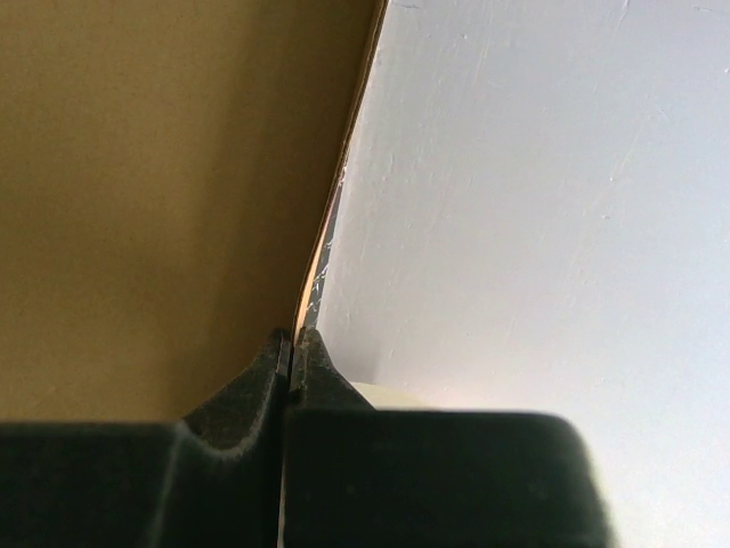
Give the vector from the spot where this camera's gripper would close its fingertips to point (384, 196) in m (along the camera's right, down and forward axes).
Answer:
(0.045, -0.113, 0.466)

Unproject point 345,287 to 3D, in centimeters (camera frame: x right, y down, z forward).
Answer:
(-2.8, 1.8, 66.5)

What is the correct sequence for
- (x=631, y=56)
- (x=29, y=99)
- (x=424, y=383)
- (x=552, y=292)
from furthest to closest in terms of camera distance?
(x=424, y=383) > (x=552, y=292) > (x=631, y=56) > (x=29, y=99)

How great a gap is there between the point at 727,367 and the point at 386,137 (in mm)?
452

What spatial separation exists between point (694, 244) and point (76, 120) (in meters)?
0.587

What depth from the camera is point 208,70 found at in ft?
0.467

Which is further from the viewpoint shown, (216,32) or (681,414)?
(681,414)

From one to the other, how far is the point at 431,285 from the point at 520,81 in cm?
25.1

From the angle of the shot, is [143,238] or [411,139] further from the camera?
[411,139]

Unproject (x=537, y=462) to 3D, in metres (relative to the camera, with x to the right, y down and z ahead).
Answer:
(0.011, 0.012, 0.033)

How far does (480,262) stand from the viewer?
608 mm

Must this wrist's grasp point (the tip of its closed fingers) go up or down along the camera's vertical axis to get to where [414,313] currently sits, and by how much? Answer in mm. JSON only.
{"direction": "down", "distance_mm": 32}

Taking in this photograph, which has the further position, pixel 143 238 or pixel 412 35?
pixel 412 35

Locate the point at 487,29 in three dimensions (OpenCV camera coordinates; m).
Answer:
(0.127, -0.256, 0.531)

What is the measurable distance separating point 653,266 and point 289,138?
530 mm

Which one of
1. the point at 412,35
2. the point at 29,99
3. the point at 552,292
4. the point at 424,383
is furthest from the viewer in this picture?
the point at 424,383

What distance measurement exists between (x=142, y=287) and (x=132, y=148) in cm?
4.1

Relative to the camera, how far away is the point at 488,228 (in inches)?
23.38

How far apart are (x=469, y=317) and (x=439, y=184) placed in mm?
171

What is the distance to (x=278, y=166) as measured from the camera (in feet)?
0.478

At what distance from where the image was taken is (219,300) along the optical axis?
147 mm

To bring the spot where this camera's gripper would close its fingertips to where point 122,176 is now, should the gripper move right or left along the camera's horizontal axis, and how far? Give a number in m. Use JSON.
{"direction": "left", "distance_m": 0.050}

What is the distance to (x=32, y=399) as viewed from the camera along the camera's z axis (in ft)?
0.461

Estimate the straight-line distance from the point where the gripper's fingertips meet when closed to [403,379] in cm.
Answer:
55.7

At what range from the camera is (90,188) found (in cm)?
14.0

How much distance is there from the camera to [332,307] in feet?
2.227

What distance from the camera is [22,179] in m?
0.137
